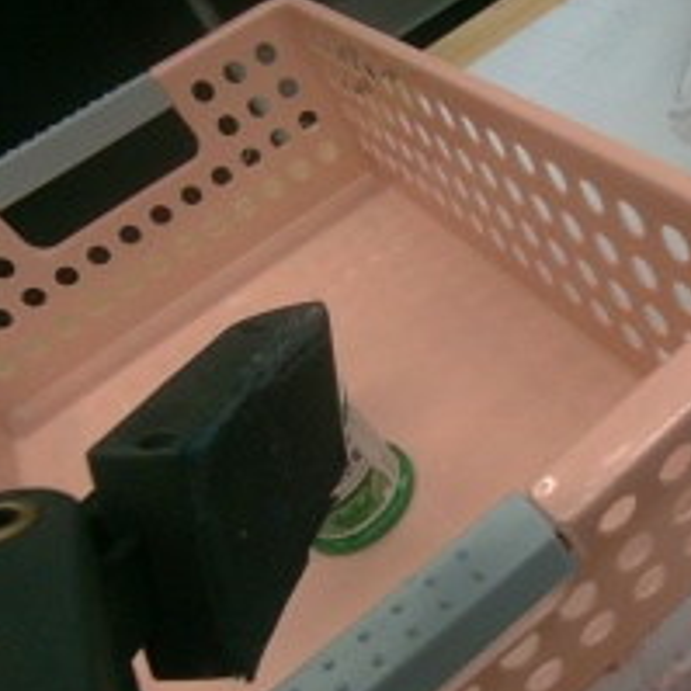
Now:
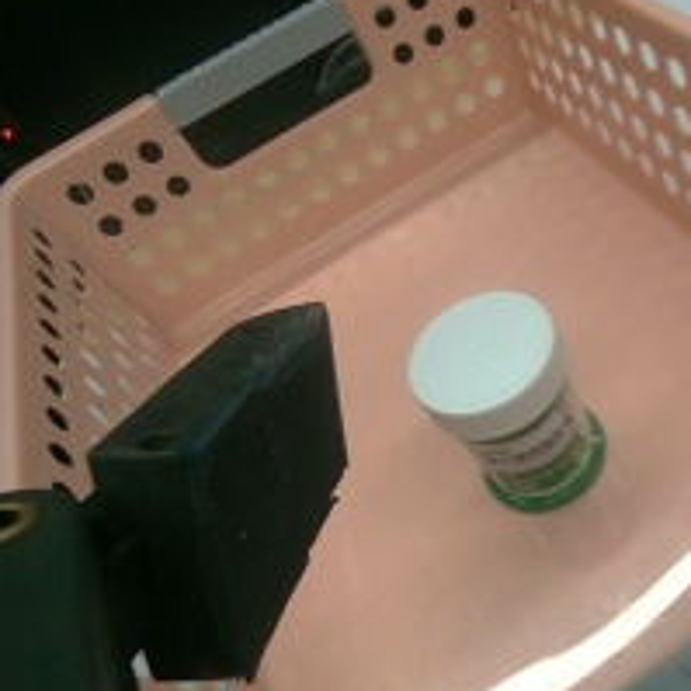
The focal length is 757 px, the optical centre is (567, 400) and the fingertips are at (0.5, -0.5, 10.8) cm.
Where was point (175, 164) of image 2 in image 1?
out of view
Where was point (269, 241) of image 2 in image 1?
[107, 317]
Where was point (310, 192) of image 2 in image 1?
[148, 266]
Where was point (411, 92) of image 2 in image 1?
[242, 161]
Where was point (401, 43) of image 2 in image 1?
[224, 115]
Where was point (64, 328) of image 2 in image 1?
out of view
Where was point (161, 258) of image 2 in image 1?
out of view
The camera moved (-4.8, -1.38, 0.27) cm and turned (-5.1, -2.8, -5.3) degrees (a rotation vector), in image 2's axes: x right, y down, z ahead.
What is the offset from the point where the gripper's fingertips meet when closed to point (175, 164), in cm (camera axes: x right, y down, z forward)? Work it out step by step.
In image 1: out of view, so can't triangulate
Depth by eye ~ 29.3 cm
Right of the camera = (x - centre x) * depth / focal length = (175 - 567) * 29.3 / 757 = -15.2 cm
Down from the camera = (y - centre y) * depth / focal length = (164 - 400) * 29.3 / 757 = -9.1 cm
From the fingertips = (right, down, depth) - fingertips = (-15.2, -9.1, 29.3) - (0.5, -0.5, 10.8) = (-15.7, -8.6, 18.5) cm
Between the fingers? no
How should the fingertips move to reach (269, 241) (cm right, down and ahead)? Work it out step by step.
In image 1: (107, 317)
Lens distortion: small
Corrected for the turn = (107, 317) rotated by (5.1, 2.8, 5.3) degrees = (162, 211)
Parallax in x = 162 - 269 = -107 px
Pixels from centre = 162 - 567 = -405 px
Depth = (focal length * move right - pixels from centre * move ahead) / parallax = (757 * (-4.8) - (-405) * 0.27) / (-107) = (-3633.6 - (-109.35)) / (-107) = -3524.25 / (-107) = 32.9 cm
Right of the camera = (x - centre x) * depth / focal length = (269 - 567) * 32.9 / 757 = -13.0 cm
Down from the camera = (y - centre y) * depth / focal length = (241 - 400) * 32.9 / 757 = -6.9 cm
From the fingertips = (right, down, depth) - fingertips = (-13.0, -6.9, 32.9) - (0.5, -0.5, 10.8) = (-13.5, -6.4, 22.1) cm
Between the fingers? no
